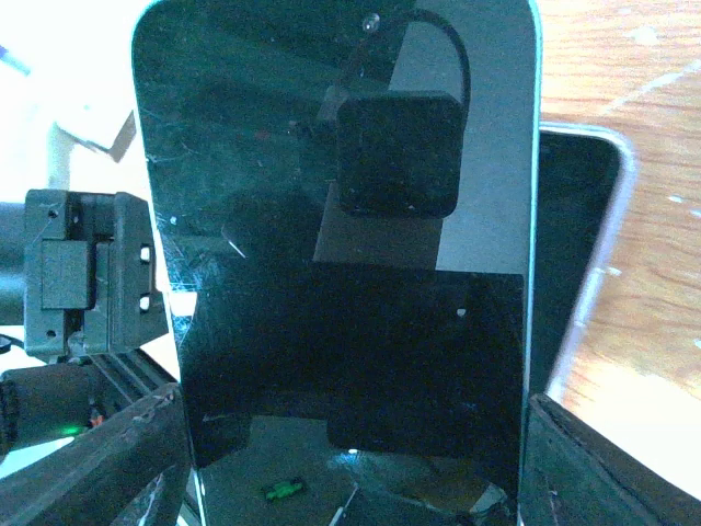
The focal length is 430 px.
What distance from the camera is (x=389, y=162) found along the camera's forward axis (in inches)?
2.93

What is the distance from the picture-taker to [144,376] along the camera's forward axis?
0.336 metres

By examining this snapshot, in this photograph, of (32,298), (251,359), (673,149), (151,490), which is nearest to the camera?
(151,490)

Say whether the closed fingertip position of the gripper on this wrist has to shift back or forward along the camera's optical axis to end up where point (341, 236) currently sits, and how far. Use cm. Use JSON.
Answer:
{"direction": "back", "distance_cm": 1.8}

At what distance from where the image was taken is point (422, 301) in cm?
7.9

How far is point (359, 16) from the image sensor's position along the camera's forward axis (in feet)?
0.235

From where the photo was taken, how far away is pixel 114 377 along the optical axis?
0.353 m

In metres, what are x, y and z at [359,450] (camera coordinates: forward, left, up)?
(0.084, -0.002, -0.038)

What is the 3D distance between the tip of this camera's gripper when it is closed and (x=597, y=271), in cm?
11.0

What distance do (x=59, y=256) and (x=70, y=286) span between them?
1.2 centimetres

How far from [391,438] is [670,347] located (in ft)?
0.375

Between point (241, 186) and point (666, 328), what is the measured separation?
5.72 inches

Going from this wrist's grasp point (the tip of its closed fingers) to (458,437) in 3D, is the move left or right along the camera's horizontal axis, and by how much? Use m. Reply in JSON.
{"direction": "right", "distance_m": 0.019}

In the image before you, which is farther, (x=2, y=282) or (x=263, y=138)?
(x=2, y=282)

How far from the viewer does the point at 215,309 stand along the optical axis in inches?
3.27

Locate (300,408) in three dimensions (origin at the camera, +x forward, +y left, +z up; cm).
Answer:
(8.4, 1.0, -2.9)

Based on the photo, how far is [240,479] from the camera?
0.086 m

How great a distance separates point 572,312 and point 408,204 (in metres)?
0.114

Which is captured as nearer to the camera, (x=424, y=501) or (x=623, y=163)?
(x=424, y=501)

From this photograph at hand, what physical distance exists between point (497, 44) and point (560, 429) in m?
0.064

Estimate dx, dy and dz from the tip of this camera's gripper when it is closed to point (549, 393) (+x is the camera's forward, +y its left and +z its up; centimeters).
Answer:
(6.6, -7.4, -1.8)

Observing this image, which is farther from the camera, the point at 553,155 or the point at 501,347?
the point at 553,155

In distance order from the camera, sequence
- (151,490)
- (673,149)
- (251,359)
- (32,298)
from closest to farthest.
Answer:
(151,490) → (251,359) → (673,149) → (32,298)

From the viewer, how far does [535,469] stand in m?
0.065

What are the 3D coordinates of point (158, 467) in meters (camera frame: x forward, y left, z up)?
(0.063, 0.028, -0.031)

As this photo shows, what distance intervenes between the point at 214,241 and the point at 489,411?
0.061 meters

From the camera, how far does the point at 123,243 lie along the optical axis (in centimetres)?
17.6
